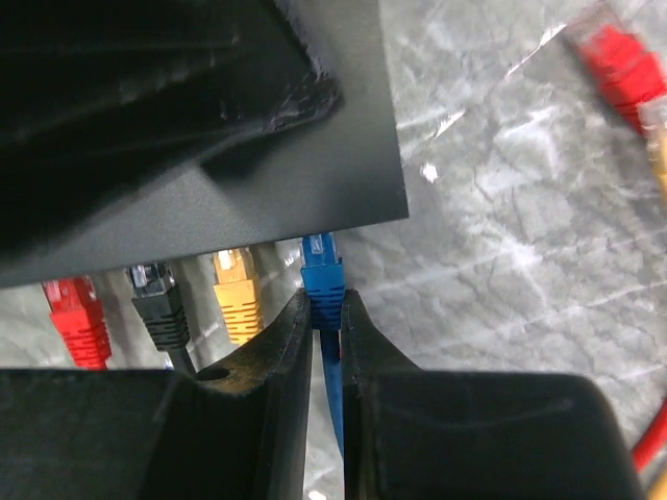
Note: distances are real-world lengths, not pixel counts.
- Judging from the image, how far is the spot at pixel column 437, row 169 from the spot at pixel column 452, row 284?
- 4.2 cm.
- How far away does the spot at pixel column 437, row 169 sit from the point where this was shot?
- 13.9 cm.
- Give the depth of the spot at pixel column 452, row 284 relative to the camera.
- 14.9 cm.
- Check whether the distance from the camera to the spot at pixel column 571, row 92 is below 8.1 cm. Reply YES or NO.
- NO.
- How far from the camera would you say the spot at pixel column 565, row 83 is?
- 13.2 cm.
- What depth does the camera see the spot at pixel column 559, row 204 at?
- 14.1 cm.
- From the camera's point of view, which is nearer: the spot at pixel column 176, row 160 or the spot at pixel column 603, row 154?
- The spot at pixel column 176, row 160.
